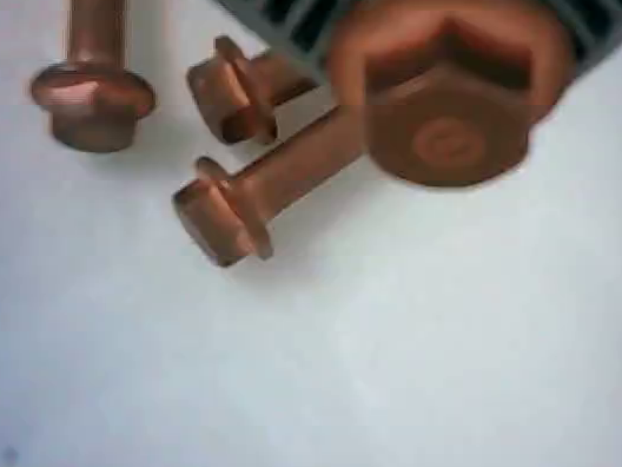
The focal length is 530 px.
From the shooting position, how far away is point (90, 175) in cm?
23.6

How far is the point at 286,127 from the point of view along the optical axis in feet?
0.723

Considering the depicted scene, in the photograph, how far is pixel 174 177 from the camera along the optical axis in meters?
0.233

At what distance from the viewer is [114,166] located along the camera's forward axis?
0.234 meters

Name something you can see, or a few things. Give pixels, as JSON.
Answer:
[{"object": "copper bolt", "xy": [444, 100]}]

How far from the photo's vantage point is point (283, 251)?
0.791 ft
